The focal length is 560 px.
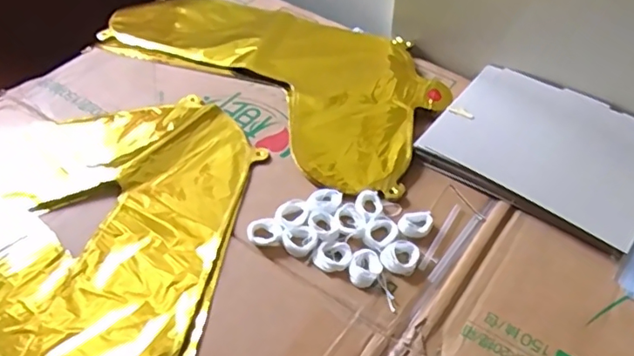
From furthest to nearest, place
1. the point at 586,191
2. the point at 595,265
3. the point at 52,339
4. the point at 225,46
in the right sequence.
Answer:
the point at 225,46
the point at 586,191
the point at 595,265
the point at 52,339

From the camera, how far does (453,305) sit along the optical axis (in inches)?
16.64

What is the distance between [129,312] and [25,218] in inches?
5.56

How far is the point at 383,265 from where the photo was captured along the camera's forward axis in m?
0.44

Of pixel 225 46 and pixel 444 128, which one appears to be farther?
pixel 225 46

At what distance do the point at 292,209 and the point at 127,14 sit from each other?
0.39 metres

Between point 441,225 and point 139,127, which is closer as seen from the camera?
point 441,225

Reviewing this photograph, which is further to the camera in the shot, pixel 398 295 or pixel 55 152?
pixel 55 152

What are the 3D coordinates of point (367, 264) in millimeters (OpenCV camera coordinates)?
(41, 69, 442)

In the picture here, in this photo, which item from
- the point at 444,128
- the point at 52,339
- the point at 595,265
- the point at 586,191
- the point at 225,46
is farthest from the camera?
the point at 225,46

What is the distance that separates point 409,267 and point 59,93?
41.0cm

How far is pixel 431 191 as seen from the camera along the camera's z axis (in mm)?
507

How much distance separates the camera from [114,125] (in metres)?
0.55

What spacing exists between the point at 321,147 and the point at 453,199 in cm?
13.4

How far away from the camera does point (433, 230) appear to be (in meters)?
0.47

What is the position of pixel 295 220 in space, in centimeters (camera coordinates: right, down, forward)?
(-1.8, 3.6, 47.0)

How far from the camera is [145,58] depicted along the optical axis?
65.9 centimetres

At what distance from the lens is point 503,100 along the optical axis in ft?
1.89

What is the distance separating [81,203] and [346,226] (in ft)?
0.75

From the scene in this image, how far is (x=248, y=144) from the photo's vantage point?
0.55 meters

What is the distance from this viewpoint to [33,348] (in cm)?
39.7

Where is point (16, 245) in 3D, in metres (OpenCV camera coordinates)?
(-0.241, 0.055, 0.457)

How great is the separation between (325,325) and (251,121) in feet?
0.81
